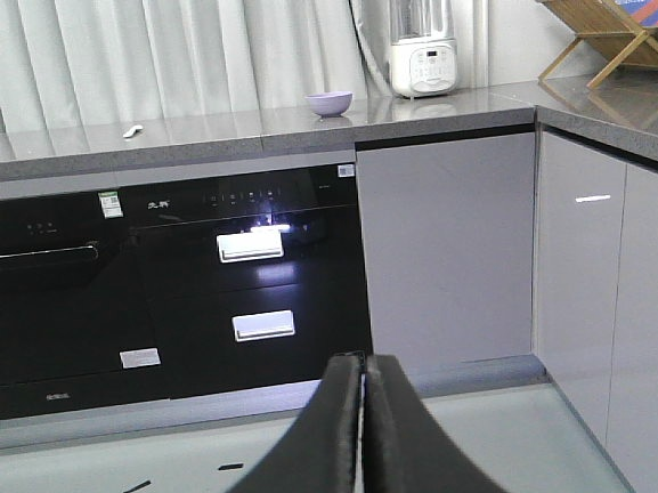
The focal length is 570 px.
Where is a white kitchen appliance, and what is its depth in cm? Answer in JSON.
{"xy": [422, 23], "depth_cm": 183.5}
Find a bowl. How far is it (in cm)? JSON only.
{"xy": [331, 103], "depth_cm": 156.3}
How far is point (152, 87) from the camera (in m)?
1.951
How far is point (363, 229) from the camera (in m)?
1.513
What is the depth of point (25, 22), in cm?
182.4
